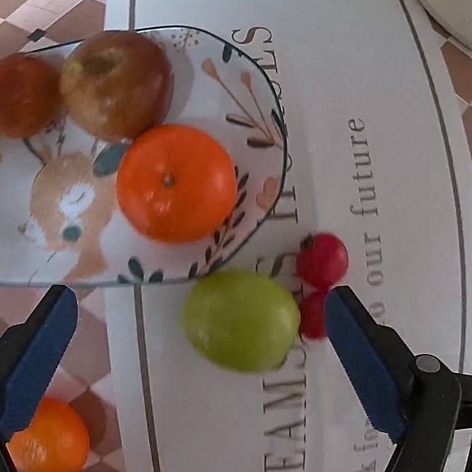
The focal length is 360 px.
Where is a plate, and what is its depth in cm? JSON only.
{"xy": [30, 211], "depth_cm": 21.9}
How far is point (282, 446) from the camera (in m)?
0.19
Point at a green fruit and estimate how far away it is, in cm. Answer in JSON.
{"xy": [241, 320], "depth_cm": 15.8}
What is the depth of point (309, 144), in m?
0.22
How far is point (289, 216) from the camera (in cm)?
21.3
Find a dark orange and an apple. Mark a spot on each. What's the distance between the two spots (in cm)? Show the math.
Dark orange: at (177, 180), depth: about 16.4 cm
Apple: at (116, 79), depth: about 16.8 cm
Difference across the image: about 6.0 cm
Depth difference = 16.8 - 16.4 = 0.4 cm
Straight-line distance = sqrt(difference across the image^2 + depth difference^2) = sqrt(6.0^2 + 0.4^2) = 6.0 cm
